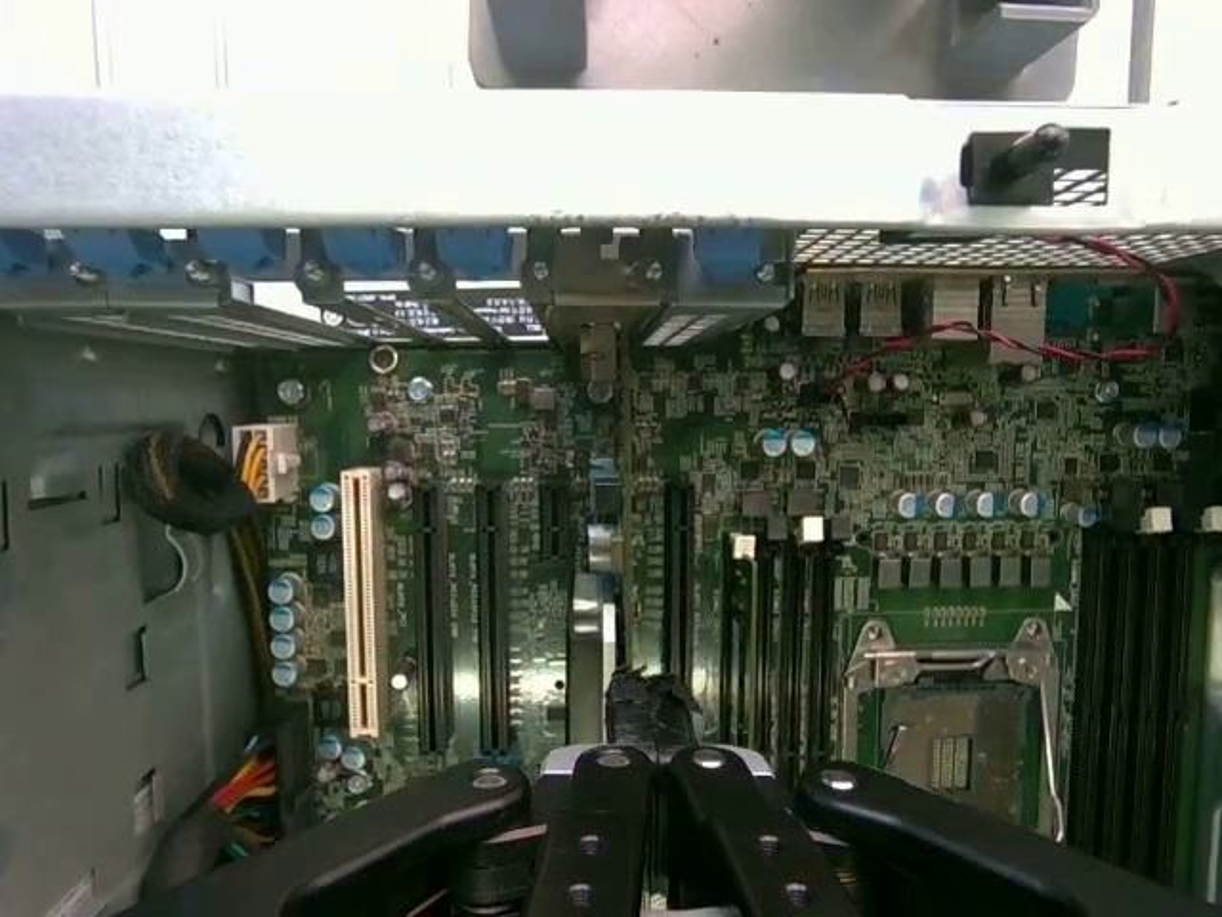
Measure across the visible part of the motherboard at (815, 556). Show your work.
Real size ≈ 31.5 cm
Edges: (267, 535), (1198, 571)
Size in pixels = √((1198 − 267)² + (571 − 535)²) = 932 px
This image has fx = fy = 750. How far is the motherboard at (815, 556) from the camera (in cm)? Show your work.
Depth = focal length × real size ÷ size in pixels = 750 × 31.5 ÷ 932 = 25.3 cm
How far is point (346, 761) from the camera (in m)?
0.246
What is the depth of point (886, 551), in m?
0.253
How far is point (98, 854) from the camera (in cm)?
17.4
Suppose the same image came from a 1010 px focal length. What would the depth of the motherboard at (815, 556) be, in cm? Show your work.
Depth = focal length × real size ÷ size in pixels = 1010 × 31.5 ÷ 932 = 34.1 cm
